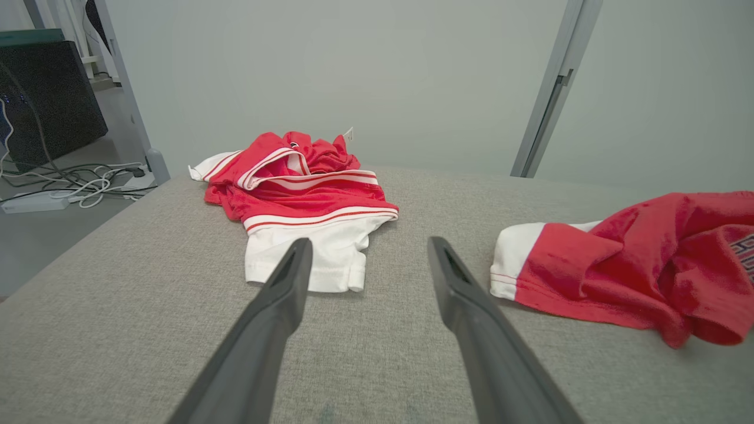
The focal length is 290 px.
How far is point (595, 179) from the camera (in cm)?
72.6
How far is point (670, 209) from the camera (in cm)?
19.7
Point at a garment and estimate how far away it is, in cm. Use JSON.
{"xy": [291, 187], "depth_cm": 31.4}
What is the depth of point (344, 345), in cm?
18.8
